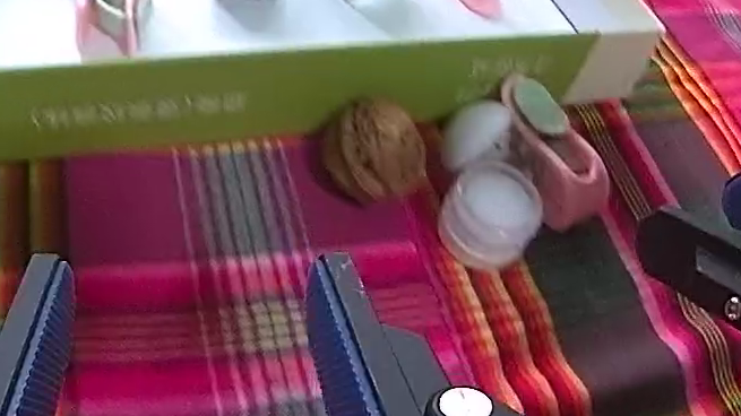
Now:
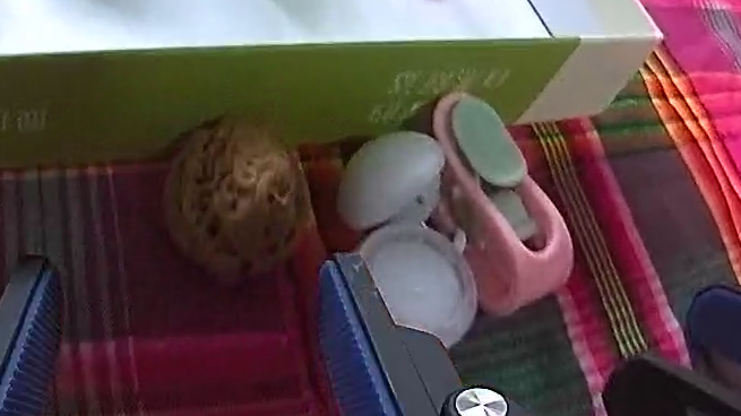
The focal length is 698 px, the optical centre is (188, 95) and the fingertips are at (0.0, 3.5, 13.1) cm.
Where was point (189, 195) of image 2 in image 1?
[347, 144]
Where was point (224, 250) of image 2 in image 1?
[375, 178]
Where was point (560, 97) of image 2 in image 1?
[593, 82]
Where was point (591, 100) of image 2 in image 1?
[617, 85]
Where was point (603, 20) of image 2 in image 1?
[618, 21]
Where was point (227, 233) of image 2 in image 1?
[377, 167]
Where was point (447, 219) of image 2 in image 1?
[517, 161]
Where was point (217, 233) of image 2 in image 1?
[370, 167]
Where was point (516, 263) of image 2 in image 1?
[567, 191]
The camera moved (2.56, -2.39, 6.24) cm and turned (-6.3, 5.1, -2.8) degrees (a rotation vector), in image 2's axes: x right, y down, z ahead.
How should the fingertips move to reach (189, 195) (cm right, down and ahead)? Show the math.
In image 1: (347, 144)
Lens distortion: small
With the camera's turn undone = (347, 144) rotated by (6.3, -5.1, 2.8) degrees = (282, 73)
Disparity in y = 73 − 195 = -122 px
Pixels from centre = 73 − 95 = -22 px
Depth = (focal length × move down − pixels from centre × move ahead) / disparity = (698 × (-2.39) − (-22) × 6.24) / (-122) = (-1668.22 − (-137.28)) / (-122) = -1530.94 / (-122) = 12.5 cm
Right of the camera = (x − centre x) × depth / focal length = (189 − 188) × 12.5 / 698 = 0.0 cm
Down from the camera = (y − centre y) × depth / focal length = (195 − 95) × 12.5 / 698 = 1.8 cm
Offset = (right, down, depth) − fingertips = (0.0, 1.8, 12.5) − (0.0, 3.5, 13.1) = (0.0, -1.7, -0.6) cm
Between the fingers? maybe
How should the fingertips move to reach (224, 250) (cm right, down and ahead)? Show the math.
In image 1: (375, 178)
Lens distortion: small
With the camera's turn undone = (375, 178) rotated by (6.3, -5.1, 2.8) degrees = (306, 107)
Disparity in y = 107 − 250 = -143 px
Pixels from centre = 107 − 95 = 12 px
Depth = (focal length × move down − pixels from centre × move ahead) / disparity = (698 × (-2.39) − 12 × 6.24) / (-143) = (-1668.22 − 74.88) / (-143) = -1743.1 / (-143) = 12.2 cm
Right of the camera = (x − centre x) × depth / focal length = (224 − 188) × 12.2 / 698 = 0.6 cm
Down from the camera = (y − centre y) × depth / focal length = (250 − 95) × 12.2 / 698 = 2.7 cm
Offset = (right, down, depth) − fingertips = (0.6, 2.7, 12.2) − (0.0, 3.5, 13.1) = (0.6, -0.8, -0.9) cm
Between the fingers? yes
